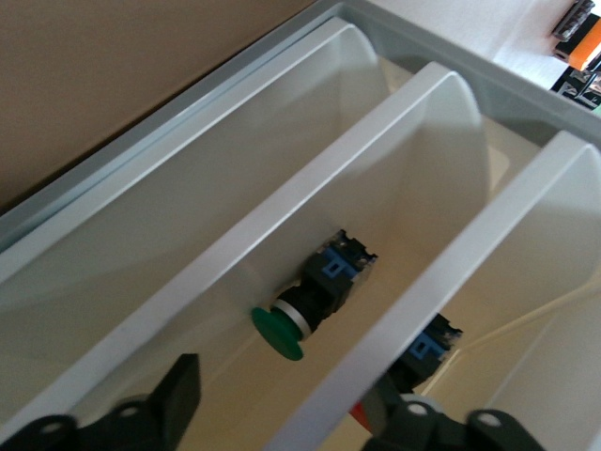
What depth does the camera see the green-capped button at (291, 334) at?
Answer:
The camera is 0.208 meters from the green-capped button at (291, 334).
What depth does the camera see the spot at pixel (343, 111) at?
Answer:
The camera is 0.227 meters from the spot at pixel (343, 111).
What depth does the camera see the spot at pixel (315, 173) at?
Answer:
The camera is 0.147 meters from the spot at pixel (315, 173).
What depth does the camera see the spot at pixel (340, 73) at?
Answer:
The camera is 0.206 meters from the spot at pixel (340, 73).
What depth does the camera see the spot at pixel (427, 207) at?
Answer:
The camera is 0.251 meters from the spot at pixel (427, 207).
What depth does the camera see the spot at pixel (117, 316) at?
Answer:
The camera is 0.201 meters from the spot at pixel (117, 316).
